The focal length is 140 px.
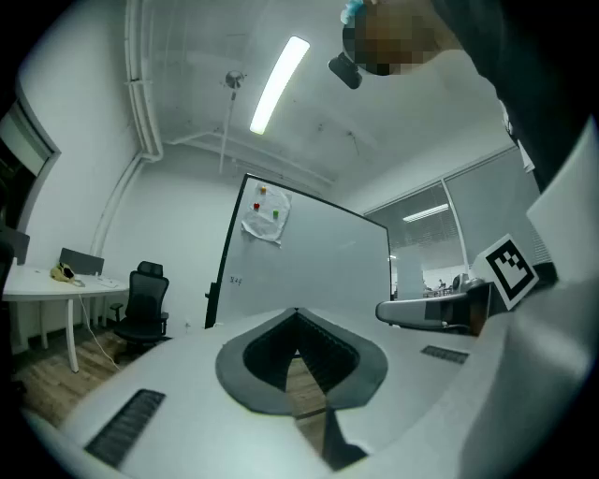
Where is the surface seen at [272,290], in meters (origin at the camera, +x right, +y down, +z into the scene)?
(-0.116, 0.229, 0.614)

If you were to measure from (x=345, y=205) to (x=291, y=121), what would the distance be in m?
1.826

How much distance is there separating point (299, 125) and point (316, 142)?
472 mm

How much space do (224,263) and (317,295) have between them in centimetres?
47.8

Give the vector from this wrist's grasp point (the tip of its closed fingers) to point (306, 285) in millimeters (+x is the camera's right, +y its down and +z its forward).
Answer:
(33, 176, 578)

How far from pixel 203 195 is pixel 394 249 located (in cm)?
311.6

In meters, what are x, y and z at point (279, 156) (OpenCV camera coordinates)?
(-0.368, -1.623, 2.497)

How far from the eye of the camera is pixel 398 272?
159.1 cm

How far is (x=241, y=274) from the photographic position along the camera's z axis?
57.4 centimetres

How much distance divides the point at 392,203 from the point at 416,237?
0.623 m

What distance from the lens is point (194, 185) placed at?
2.053 m

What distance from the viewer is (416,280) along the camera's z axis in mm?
1380

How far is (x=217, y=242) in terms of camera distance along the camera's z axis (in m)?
2.081

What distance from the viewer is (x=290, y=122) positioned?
6.526 ft

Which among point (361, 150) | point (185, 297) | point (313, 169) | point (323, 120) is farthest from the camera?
point (313, 169)

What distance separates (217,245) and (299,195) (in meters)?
1.840

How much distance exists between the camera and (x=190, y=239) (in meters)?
1.866

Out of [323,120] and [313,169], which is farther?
[313,169]

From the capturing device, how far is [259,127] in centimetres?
145.7

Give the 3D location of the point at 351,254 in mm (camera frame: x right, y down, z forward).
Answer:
(340, 95, 871)

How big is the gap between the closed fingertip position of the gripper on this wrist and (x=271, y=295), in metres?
0.548

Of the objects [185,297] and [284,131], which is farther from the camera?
[284,131]

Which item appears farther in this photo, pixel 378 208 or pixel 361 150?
pixel 361 150

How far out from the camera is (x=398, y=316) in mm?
121

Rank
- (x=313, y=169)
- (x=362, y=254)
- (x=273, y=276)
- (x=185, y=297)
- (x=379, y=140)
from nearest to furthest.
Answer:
(x=273, y=276) → (x=362, y=254) → (x=185, y=297) → (x=379, y=140) → (x=313, y=169)

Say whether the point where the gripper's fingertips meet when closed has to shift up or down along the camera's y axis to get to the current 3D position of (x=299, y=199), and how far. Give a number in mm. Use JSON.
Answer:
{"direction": "up", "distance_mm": 288}

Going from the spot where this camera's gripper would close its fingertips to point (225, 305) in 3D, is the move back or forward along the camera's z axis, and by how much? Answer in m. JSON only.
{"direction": "forward", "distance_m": 0.403}
